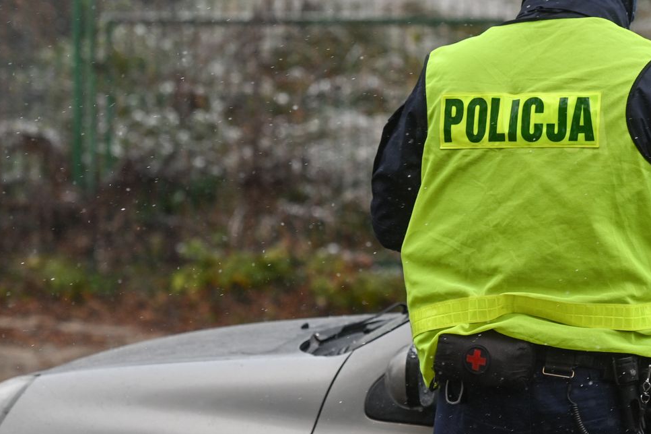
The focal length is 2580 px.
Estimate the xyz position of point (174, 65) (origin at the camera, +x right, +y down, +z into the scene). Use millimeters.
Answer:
(-1096, -1099, 18720)

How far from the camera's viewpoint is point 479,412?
16.5 ft

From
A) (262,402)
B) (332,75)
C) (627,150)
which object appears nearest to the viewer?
(627,150)

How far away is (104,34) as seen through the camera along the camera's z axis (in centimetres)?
1899

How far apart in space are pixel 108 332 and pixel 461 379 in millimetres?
12493

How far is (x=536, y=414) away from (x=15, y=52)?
14519mm

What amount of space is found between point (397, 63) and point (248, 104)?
3.70 feet

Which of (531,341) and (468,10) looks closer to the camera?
(531,341)

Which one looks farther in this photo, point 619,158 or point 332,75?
point 332,75

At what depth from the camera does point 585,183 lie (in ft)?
16.1

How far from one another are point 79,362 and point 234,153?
1154cm

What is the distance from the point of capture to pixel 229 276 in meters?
18.5

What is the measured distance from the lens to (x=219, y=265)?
18.7m

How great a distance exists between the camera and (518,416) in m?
4.96

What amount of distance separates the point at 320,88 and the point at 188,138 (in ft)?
3.52

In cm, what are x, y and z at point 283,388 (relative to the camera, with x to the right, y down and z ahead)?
(-10, 41, 617)

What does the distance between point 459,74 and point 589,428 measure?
789 mm

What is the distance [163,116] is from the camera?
61.9 ft

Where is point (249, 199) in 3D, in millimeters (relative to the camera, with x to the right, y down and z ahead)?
(-551, -124, 18729)

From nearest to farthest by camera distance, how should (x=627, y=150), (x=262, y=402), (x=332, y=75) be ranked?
(x=627, y=150)
(x=262, y=402)
(x=332, y=75)

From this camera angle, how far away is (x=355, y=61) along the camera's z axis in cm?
1845

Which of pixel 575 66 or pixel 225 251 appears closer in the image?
pixel 575 66

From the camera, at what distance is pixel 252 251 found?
18773 mm
